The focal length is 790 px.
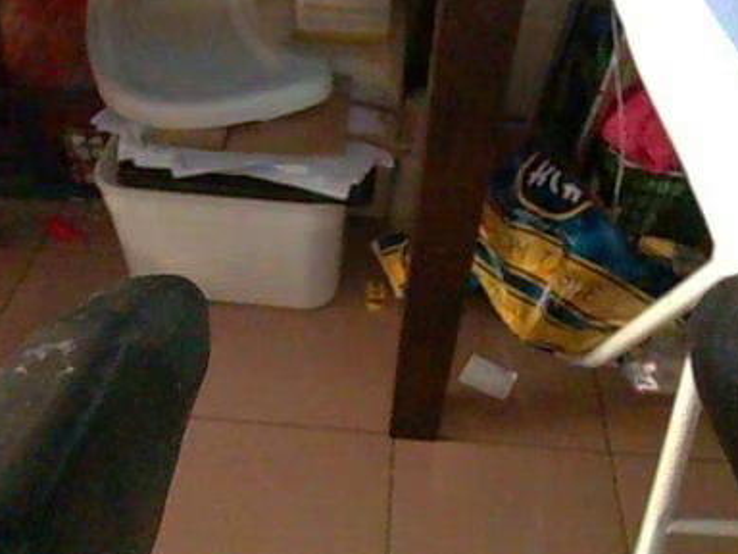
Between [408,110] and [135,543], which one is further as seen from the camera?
[408,110]

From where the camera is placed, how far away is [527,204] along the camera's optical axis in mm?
945

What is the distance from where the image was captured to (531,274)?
0.904 m

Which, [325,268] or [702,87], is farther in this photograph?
[325,268]

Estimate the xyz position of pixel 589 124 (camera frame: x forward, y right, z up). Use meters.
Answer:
(1.028, 0.293, 0.203)

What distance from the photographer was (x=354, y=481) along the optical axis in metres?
0.913

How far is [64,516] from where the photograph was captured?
0.212 feet

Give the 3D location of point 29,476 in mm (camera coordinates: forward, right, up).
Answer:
(62, -26, -16)

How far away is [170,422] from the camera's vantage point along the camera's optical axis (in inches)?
3.50

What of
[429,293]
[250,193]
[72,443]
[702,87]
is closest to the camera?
[72,443]

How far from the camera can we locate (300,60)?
1007 mm

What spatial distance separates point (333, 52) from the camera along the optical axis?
3.391ft

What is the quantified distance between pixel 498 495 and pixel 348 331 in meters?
0.299

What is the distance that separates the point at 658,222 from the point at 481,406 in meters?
0.324

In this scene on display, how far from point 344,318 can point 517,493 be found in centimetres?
33.3

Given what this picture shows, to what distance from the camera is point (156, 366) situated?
84mm

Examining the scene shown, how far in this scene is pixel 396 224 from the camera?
41.91 inches

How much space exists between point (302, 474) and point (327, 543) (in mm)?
89

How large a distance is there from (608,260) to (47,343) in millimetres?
845

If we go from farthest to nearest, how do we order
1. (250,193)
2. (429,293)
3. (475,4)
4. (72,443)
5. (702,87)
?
(250,193)
(429,293)
(475,4)
(702,87)
(72,443)

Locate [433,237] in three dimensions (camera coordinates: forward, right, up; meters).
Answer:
(0.737, 0.062, 0.037)

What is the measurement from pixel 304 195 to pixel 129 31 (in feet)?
1.133

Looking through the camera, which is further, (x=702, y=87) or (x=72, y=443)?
(x=702, y=87)
